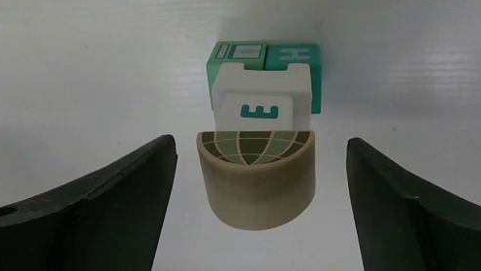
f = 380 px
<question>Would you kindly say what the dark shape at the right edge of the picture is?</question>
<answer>It is one of the gripper's dark fingers.</answer>
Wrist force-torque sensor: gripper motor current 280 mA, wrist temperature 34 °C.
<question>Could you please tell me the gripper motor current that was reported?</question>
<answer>The reported gripper motor current is 280 mA.</answer>
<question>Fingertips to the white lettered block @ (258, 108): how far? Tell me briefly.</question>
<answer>The white lettered block @ (258, 108) sits 1.7 cm from the gripper's fingertips.</answer>
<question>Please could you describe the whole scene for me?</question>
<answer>A few objects are grouped together on a plain, pale grey surface, between two dark gripper fingers. Nearest is a tan, rounded piece with a dark green, gridded top, with a white block bearing a green letter E just behind it. Behind those are green, block-like items with pale markings.</answer>
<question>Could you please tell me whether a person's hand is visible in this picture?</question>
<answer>No, none is visible.</answer>
